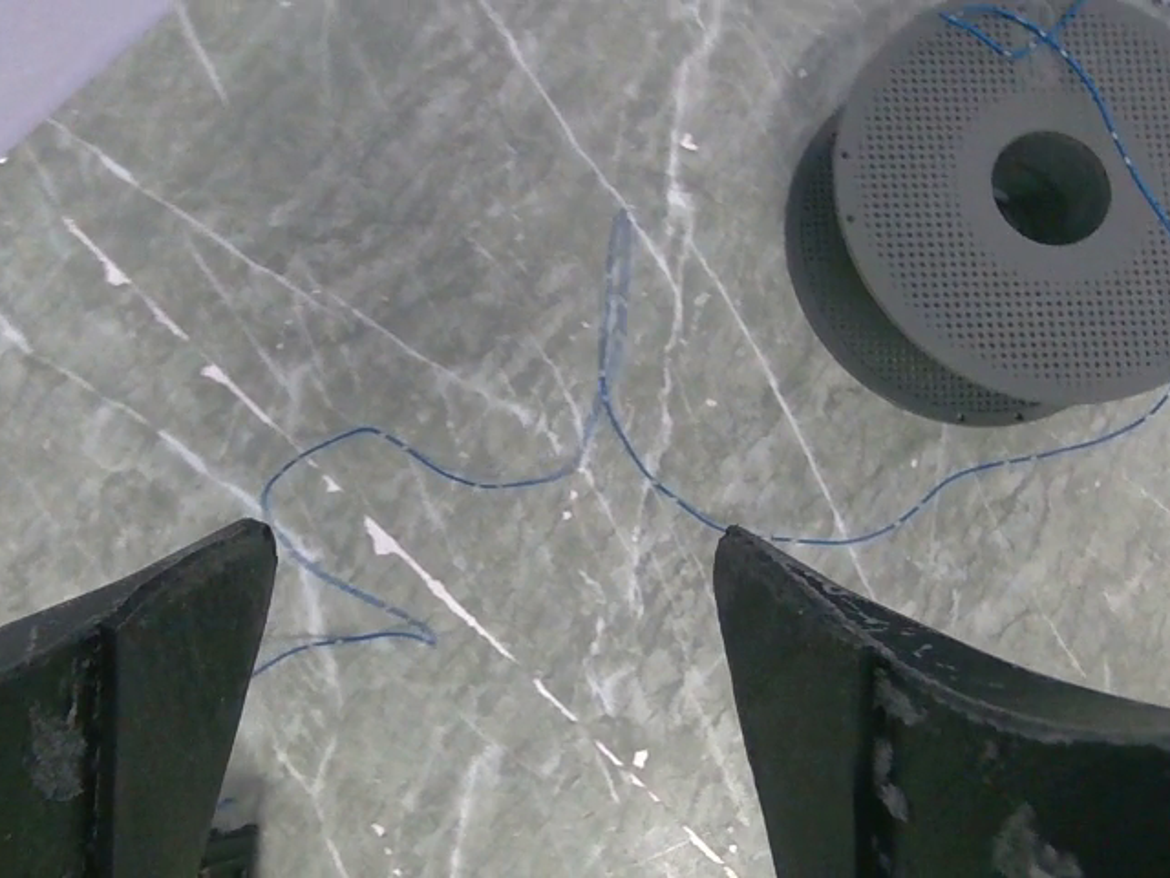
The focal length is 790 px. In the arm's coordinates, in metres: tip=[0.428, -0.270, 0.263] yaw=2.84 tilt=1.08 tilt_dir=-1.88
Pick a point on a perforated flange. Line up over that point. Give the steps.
Perforated flange: at (1050, 311)
Going straight down, the gripper lands at: (499, 572)
Error right in the image ≈ 0.241 m
Error up in the image ≈ 0.115 m
Image right, in the arm's axes = (cos(yaw), sin(yaw)) = (cos(2.84), sin(2.84)) = (-0.955, 0.297)
Image up, in the arm's axes = (-sin(yaw), cos(yaw)) = (-0.297, -0.955)
Move = error right × image right + error up × image up = 0.241 × (-0.955, 0.297) + 0.115 × (-0.297, -0.955) = (-0.264, -0.038) m
Target = tip + move = (0.428, -0.270) + (-0.264, -0.038) = (0.164, -0.308) m
Length of the move = √((-0.264)² + (-0.038)²) = 0.267 m
Lined up before the move (within 0.02 m)? 0.267 ≥ 0.02, so no
